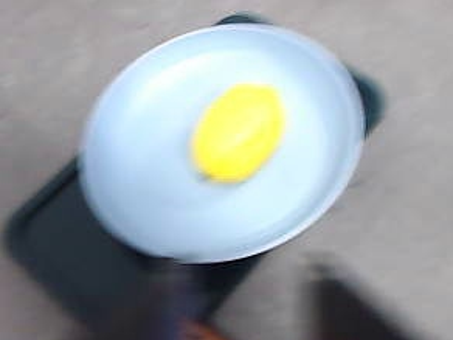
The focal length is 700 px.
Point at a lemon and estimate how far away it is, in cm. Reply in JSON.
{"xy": [238, 132], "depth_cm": 48.7}
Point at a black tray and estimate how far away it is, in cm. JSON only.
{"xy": [89, 272], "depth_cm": 49.0}
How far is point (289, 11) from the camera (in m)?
0.597
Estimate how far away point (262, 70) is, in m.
0.551
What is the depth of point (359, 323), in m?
0.100
